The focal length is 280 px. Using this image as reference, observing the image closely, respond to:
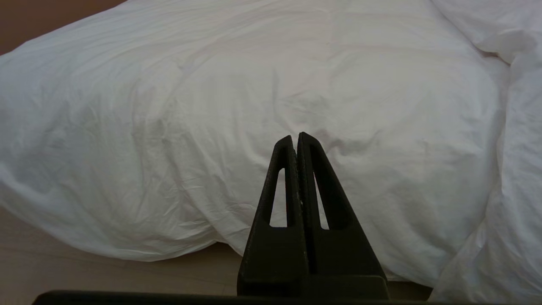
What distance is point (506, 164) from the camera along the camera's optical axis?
410mm

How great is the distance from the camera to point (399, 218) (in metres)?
0.485

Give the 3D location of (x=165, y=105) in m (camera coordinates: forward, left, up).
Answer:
(0.521, 0.201, 0.096)

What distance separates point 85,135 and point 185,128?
23.1 cm

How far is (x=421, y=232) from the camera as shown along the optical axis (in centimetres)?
49.1

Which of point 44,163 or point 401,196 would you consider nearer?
point 401,196

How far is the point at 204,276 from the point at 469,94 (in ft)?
2.614

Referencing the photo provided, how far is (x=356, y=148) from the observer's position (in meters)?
0.470

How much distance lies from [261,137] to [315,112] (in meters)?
0.104

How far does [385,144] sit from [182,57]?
44.3 cm

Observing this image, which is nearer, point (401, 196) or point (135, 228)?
point (401, 196)

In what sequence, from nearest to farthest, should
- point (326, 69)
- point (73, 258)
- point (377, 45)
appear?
point (326, 69) → point (377, 45) → point (73, 258)

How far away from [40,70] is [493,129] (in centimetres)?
87.9

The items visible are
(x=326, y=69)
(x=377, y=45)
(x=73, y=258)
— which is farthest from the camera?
(x=73, y=258)

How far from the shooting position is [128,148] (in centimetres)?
54.6

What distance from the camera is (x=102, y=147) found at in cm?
56.0

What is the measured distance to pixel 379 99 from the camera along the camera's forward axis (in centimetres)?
48.3

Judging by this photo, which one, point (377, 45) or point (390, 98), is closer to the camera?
point (390, 98)

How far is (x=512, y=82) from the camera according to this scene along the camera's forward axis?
0.448m

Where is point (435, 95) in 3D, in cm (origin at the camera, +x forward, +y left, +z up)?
(47.2, -27.9, 10.4)

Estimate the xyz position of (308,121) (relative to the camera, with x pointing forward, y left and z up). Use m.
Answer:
(0.486, -0.063, 0.061)

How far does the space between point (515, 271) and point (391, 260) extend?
0.586ft

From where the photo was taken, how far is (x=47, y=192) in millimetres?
628
